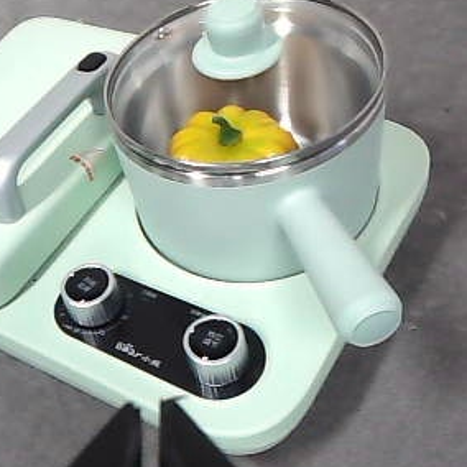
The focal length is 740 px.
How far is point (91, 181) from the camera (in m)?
0.49
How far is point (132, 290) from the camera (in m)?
0.44
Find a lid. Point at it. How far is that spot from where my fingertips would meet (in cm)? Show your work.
Where the fingertips would meet: at (152, 427), depth ≈ 12.3 cm
Lid: at (300, 58), depth ≈ 42.9 cm
Forward = object depth − fingertip depth = 42.9 − 12.3 = 30.6 cm
Right of the fingertips ≈ 8.8 cm
Down from the fingertips ≈ -14.0 cm
Total distance = √(forward² + right² + down²) = √(30.6² + 8.8² + (-14.0)²) = 34.8 cm
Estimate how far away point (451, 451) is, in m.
0.40
